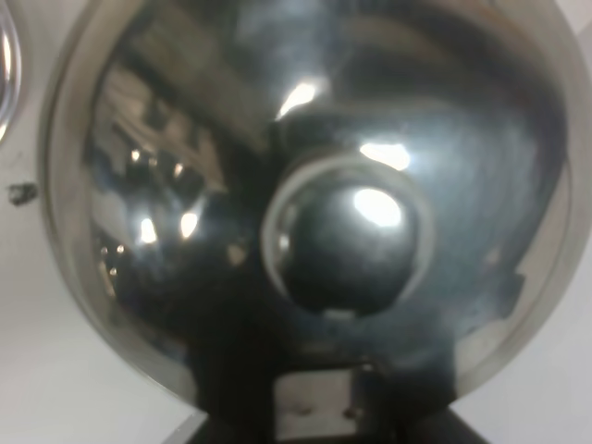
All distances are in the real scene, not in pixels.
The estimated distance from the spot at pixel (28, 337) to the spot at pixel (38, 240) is 5.0 cm.
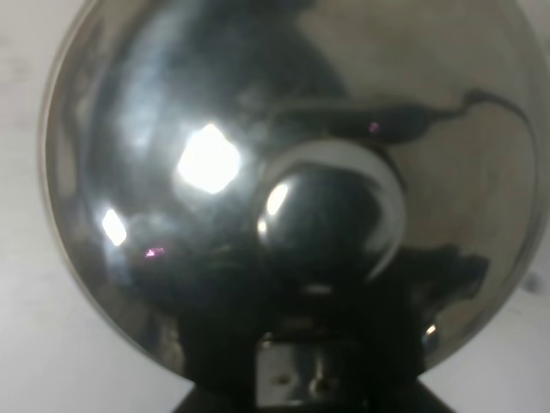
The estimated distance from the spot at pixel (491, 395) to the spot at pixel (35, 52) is 25.3 cm.
